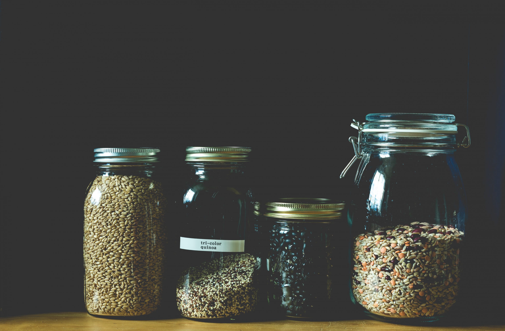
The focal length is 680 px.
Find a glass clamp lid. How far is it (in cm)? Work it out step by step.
Location: (406, 131)
Edges: (349, 136), (467, 126)
Size in pixels = sqrt((467 - 349)^2 + (136 - 126)^2) = 118 px
True size: about 12.8 cm
Distance = focal length * true size / size in pixels = 680 * 12.8 / 118 = 73.8 cm
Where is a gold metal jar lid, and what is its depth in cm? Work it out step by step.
Location: (304, 209)
Edges: (265, 208), (343, 209)
Size in pixels = sqrt((343 - 265)^2 + (209 - 208)^2) = 78 px
True size: about 8.3 cm
Distance = focal length * true size / size in pixels = 680 * 8.3 / 78 = 72.4 cm
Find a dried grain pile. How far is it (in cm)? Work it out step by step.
Location: (123, 245)
Edges: (122, 315), (125, 175)
Size in pixels = sqrt((125 - 122)^2 + (315 - 175)^2) = 140 px
True size: about 14.9 cm
Distance = focal length * true size / size in pixels = 680 * 14.9 / 140 = 72.4 cm
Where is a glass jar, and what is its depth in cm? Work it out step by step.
Location: (406, 216)
Edges: (404, 318), (409, 115)
Size in pixels = sqrt((409 - 404)^2 + (318 - 115)^2) = 203 px
True size: about 21.8 cm
Distance = focal length * true size / size in pixels = 680 * 21.8 / 203 = 73.0 cm
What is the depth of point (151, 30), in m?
0.817
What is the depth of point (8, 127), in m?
0.748
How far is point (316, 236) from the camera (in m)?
0.729
